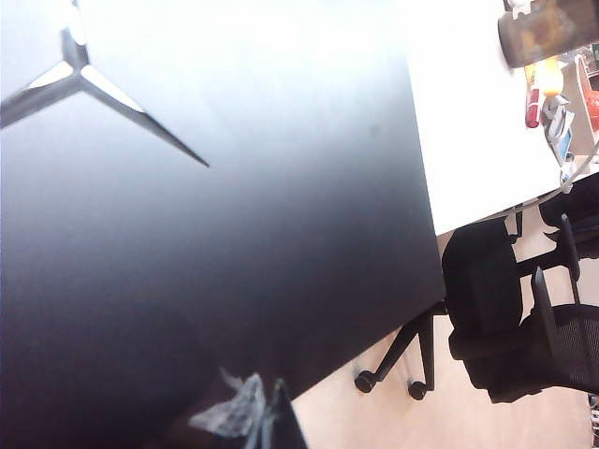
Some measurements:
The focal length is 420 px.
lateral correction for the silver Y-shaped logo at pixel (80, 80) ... left
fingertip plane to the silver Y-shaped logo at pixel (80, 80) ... 4 cm
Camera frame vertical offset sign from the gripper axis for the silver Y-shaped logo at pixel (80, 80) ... up
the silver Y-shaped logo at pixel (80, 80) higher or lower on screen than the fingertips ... higher
